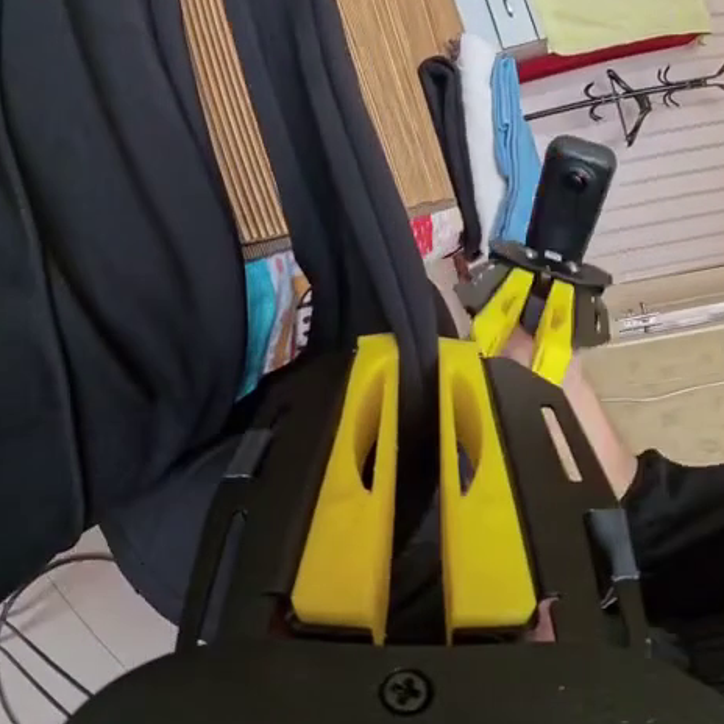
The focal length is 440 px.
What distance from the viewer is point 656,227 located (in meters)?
2.744

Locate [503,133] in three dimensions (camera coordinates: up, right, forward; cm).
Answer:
(46.3, 27.4, 78.6)

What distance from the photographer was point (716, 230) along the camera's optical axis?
251.1 cm

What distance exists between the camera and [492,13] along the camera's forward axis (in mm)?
2160

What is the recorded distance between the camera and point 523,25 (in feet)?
7.056

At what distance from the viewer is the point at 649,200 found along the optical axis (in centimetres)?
268.0

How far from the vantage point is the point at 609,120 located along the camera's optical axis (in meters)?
2.554

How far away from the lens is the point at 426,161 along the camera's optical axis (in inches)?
27.95

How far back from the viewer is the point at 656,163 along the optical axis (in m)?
2.533

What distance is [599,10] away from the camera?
201.2 cm

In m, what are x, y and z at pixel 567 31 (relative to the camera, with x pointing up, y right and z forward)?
(2.172, 1.264, 2.176)
